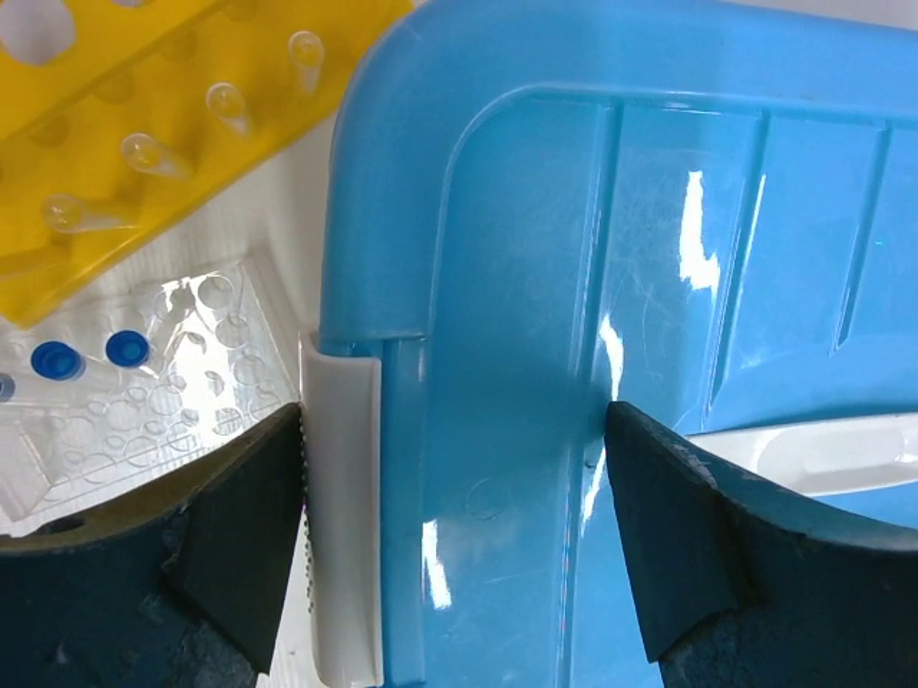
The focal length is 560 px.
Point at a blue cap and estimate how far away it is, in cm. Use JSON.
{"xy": [129, 347], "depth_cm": 19.5}
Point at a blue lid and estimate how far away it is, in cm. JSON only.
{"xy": [641, 201], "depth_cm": 12.6}
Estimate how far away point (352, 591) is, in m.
0.125
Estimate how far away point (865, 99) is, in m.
0.132
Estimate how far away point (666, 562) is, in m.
0.095
